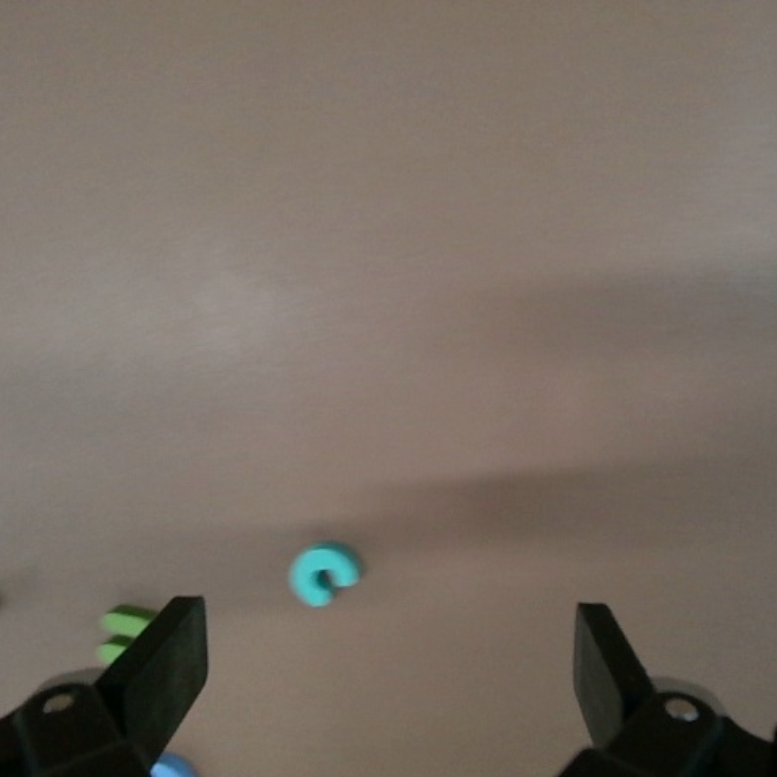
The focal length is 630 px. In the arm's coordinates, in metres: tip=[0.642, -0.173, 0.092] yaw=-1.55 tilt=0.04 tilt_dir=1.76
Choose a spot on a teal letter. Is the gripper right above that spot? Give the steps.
Teal letter: at (324, 573)
Going straight down, the gripper lands at: (416, 523)
Gap right in the picture: about -0.038 m
Gap up in the picture: about -0.021 m
Picture right, in the arm's axes = (cos(yaw), sin(yaw)) = (cos(-1.55), sin(-1.55)) = (0.021, -1.000)
Picture up, in the arm's axes = (-sin(yaw), cos(yaw)) = (1.000, 0.021)
Move = gap right * picture right + gap up * picture up = -0.038 * (0.021, -1.000) + (-0.021) * (1.000, 0.021) = (-0.022, 0.038) m
Goal = tip + move = (0.642, -0.173) + (-0.022, 0.038) = (0.620, -0.135) m
Distance to move = sqrt((-0.022)^2 + 0.038^2) = 0.044 m
Lined up (within 0.02 m)? 0.044 >= 0.02, so no
